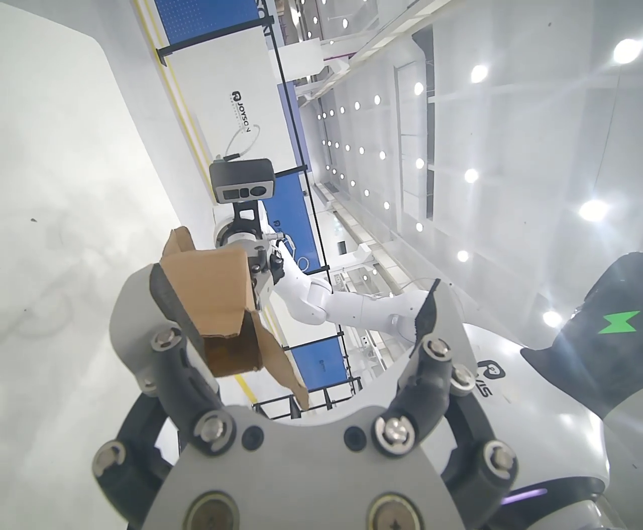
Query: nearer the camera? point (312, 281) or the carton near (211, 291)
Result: the carton near (211, 291)
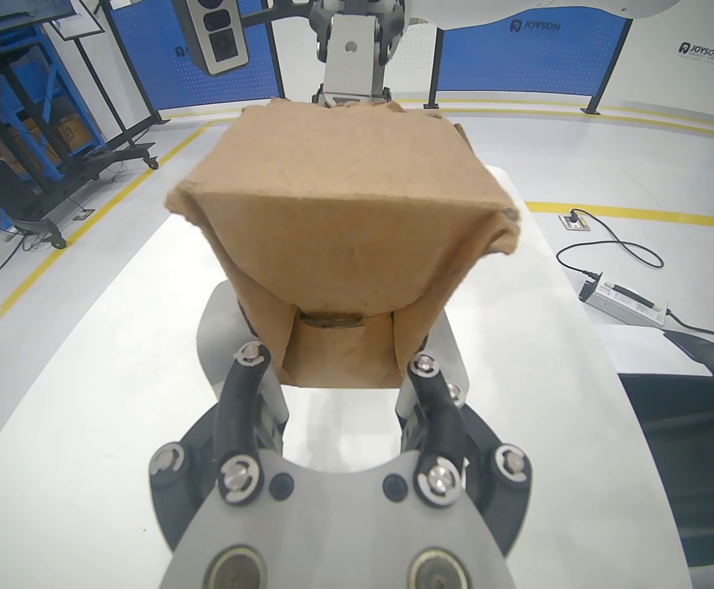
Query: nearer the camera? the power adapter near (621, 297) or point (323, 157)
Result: point (323, 157)
